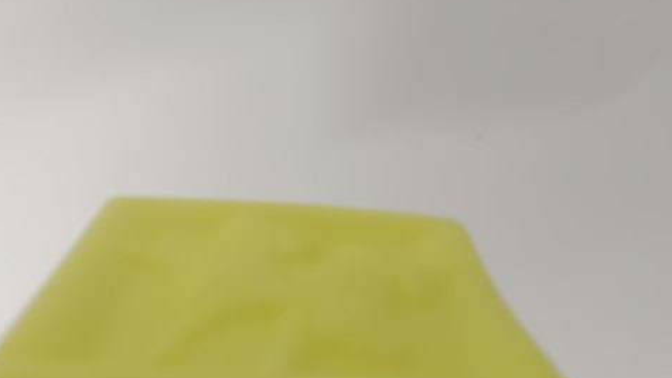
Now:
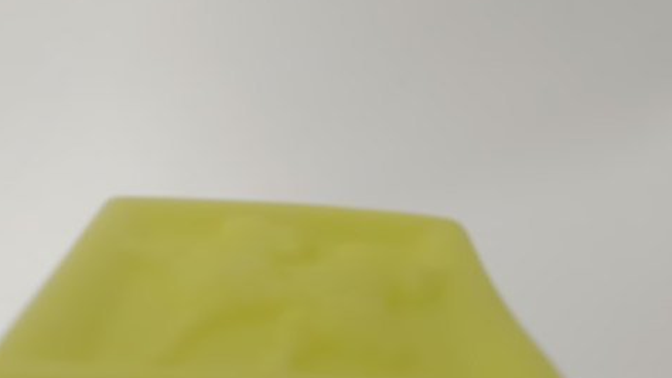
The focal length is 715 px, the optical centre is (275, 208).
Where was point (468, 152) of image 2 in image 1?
[586, 251]
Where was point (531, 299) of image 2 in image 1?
out of view
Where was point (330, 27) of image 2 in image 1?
[361, 50]
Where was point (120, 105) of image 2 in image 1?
[12, 179]
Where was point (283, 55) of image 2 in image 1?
[282, 97]
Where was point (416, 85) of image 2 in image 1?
[504, 145]
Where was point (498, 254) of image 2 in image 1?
out of view
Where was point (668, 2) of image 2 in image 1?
out of view
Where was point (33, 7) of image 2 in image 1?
out of view
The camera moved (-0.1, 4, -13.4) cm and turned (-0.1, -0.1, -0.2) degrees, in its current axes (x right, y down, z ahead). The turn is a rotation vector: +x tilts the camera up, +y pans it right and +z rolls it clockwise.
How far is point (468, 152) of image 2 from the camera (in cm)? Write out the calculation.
Match in image 1: (586, 251)
Lens distortion: small
With the camera's turn undone = (586, 251) rotated by (0.1, 0.1, 0.2) degrees = (587, 251)
Shift in x = 587 − 468 = 119 px
Pixels from centre = 587 − 275 = 312 px
Depth = (focal length × move right − pixels from centre × move ahead) / shift = (715 × (-0.1) − 312 × (-13.4)) / 119 = (-71.5 − (-4180.8)) / 119 = 4109.3 / 119 = 34.5 cm
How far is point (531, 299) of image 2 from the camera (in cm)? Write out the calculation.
Match in image 1: out of view, so can't triangulate
Depth by eye ≈ 36.8 cm
